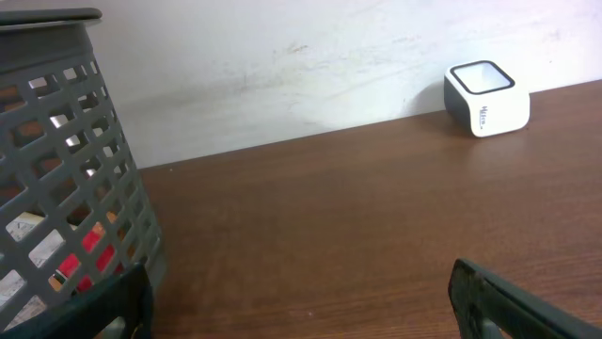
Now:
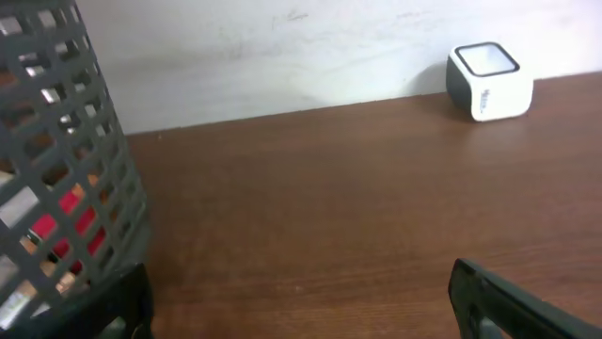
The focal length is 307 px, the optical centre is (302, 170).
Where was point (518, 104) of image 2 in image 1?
[517, 118]
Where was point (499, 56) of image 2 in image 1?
[493, 73]
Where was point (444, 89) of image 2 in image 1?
[443, 108]
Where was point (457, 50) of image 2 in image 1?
[452, 70]
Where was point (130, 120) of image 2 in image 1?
[142, 156]
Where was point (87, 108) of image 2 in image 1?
[105, 150]
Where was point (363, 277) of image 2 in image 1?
[373, 299]
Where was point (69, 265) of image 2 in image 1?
hidden
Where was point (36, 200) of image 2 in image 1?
[62, 240]
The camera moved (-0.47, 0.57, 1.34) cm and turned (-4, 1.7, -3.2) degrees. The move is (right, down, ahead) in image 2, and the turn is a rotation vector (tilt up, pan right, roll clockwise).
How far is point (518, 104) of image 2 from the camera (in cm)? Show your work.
Match in image 1: (517, 118)
Lens distortion: small
Without the rotation = (517, 118) rotated by (4, -1.7, 3.2) degrees = (509, 109)
Parallax in x = 509 − 518 = -9 px, too small to triangulate
Depth ≈ 45.7 cm
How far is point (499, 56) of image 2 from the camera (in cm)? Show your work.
Match in image 1: (493, 73)
Lens distortion: small
Without the rotation = (493, 73) rotated by (4, -1.7, 3.2) degrees = (491, 62)
Parallax in x = 491 − 499 = -8 px, too small to triangulate
Depth ≈ 48.1 cm
